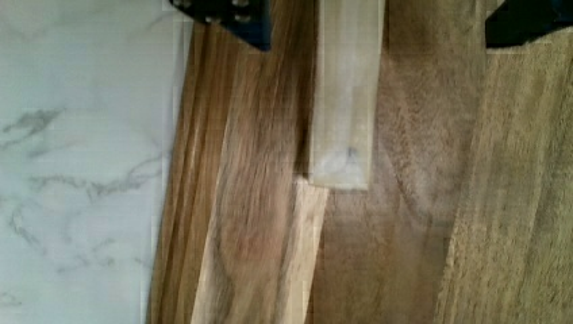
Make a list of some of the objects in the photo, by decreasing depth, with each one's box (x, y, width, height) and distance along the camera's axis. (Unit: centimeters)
wooden cutting board: [147, 0, 338, 324]; 23.8 cm
light wooden stick: [309, 0, 76, 189]; 19.4 cm

